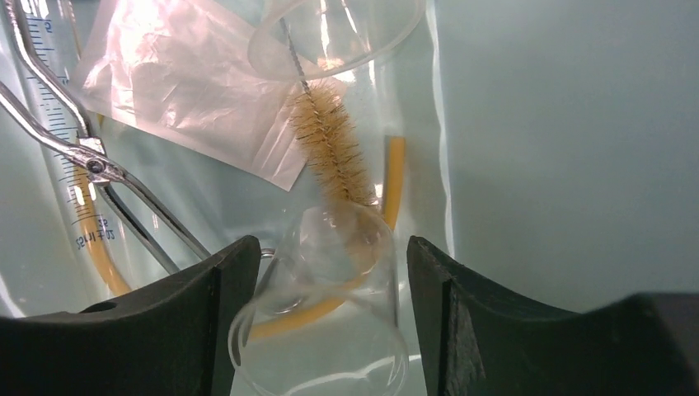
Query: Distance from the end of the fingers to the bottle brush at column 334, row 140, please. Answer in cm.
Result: I'd put it at 5.0 cm.
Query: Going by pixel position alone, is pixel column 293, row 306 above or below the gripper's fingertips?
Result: In the photo, pixel column 293, row 306 is below the gripper's fingertips.
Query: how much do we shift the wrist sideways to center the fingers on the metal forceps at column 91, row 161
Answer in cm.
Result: 9.1 cm to the left to line up with the metal forceps at column 91, row 161.
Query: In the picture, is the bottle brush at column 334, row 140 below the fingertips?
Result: No.
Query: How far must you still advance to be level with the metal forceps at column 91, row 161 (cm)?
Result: Around 1.8 cm to go.
